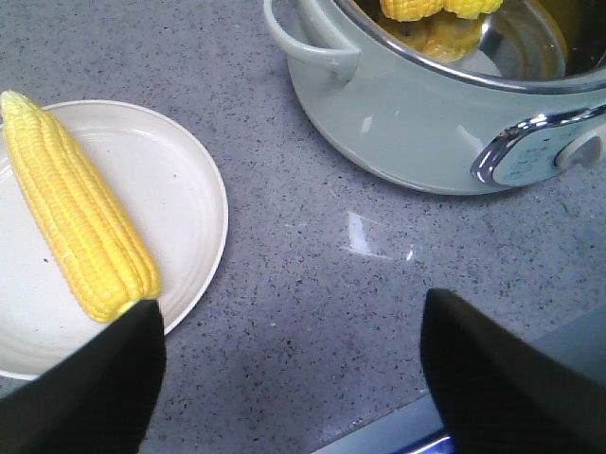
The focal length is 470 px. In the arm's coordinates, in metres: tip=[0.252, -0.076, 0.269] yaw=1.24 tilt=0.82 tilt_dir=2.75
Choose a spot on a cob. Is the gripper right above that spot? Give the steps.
Cob: at (108, 267)
Going straight down, the gripper lands at: (267, 387)
Offset right in the image ≈ -0.096 m
Offset up in the image ≈ 0.061 m
Image right, in the arm's axes = (cos(yaw), sin(yaw)) = (cos(1.24), sin(1.24)) = (0.325, 0.946)
Image up, in the arm's axes = (-sin(yaw), cos(yaw)) = (-0.946, 0.325)
Move = offset right × image right + offset up × image up = -0.096 × (0.325, 0.946) + 0.061 × (-0.946, 0.325) = (-0.089, -0.071) m
Target = tip + move = (0.252, -0.076) + (-0.089, -0.071) = (0.163, -0.147) m
Distance to move = √((-0.089)² + (-0.071)²) = 0.114 m
Lined up (within 0.02 m)? 0.114 ≥ 0.02, so no
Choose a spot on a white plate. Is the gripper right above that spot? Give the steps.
White plate: at (165, 177)
Going straight down, the gripper lands at: (267, 387)
Offset right in the image ≈ -0.080 m
Offset up in the image ≈ 0.145 m
Image right, in the arm's axes = (cos(yaw), sin(yaw)) = (cos(1.24), sin(1.24)) = (0.325, 0.946)
Image up, in the arm's axes = (-sin(yaw), cos(yaw)) = (-0.946, 0.325)
Move = offset right × image right + offset up × image up = -0.080 × (0.325, 0.946) + 0.145 × (-0.946, 0.325) = (-0.163, -0.029) m
Target = tip + move = (0.252, -0.076) + (-0.163, -0.029) = (0.089, -0.105) m
Distance to move = √((-0.163)² + (-0.029)²) = 0.166 m
Lined up (within 0.02 m)? 0.166 ≥ 0.02, so no
